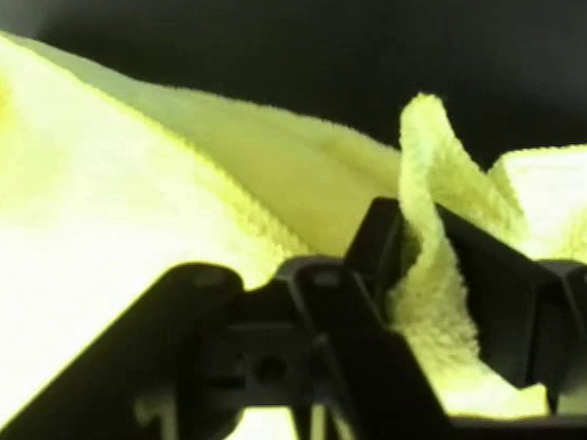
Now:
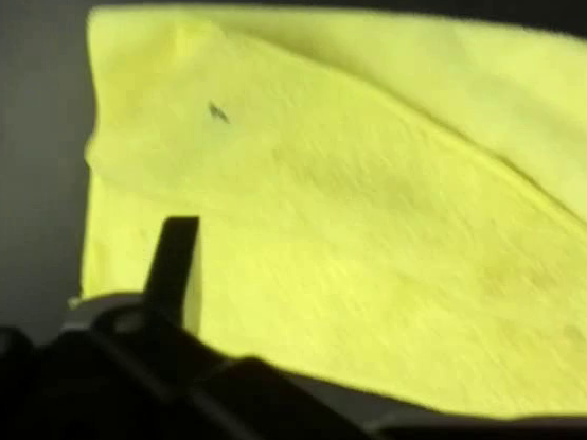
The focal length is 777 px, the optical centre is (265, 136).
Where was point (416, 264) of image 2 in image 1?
hidden
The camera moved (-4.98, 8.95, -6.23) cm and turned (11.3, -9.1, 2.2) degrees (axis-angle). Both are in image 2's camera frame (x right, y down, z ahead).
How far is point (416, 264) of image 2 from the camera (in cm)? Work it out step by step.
In image 1: hidden, so can't triangulate
Depth by eye ≈ 32.2 cm
